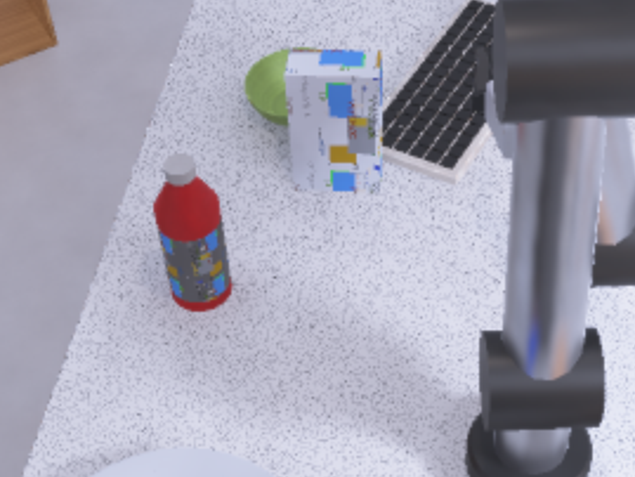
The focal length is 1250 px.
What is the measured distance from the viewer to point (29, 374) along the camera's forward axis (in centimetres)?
205.8

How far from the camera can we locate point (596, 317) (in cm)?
125.9

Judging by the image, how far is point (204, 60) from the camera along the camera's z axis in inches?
61.74

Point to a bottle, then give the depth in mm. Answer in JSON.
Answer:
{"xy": [192, 237], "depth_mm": 1209}

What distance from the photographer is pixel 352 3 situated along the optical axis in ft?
5.35

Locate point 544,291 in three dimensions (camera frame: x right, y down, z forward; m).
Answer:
(0.172, 0.041, 0.954)

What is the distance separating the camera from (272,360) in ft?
4.08

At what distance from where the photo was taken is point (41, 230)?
2.28 m

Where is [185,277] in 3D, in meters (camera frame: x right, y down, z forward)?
(-0.133, 0.039, 1.252)

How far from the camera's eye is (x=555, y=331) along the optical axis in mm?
976

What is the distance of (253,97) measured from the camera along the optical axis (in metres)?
1.48
